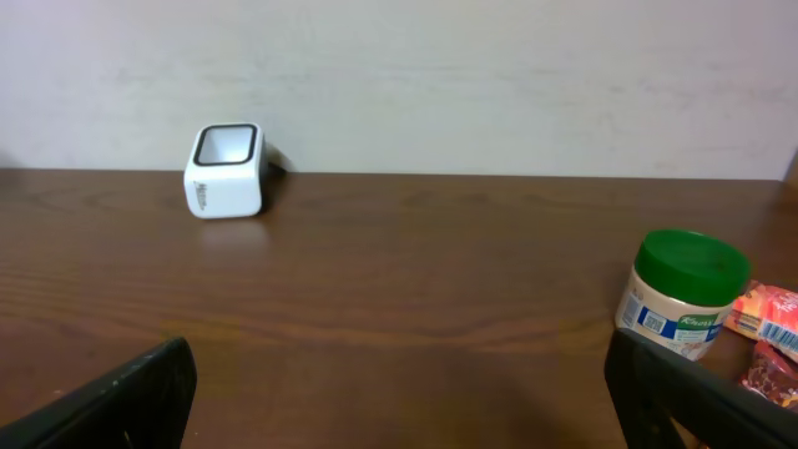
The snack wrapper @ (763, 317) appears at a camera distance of 31.7 centimeters.
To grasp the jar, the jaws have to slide right.
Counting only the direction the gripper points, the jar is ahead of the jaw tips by 16.0 centimeters.
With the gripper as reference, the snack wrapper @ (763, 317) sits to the right.
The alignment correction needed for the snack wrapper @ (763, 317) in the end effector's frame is 29.0 centimeters to the right and 12.8 centimeters down.
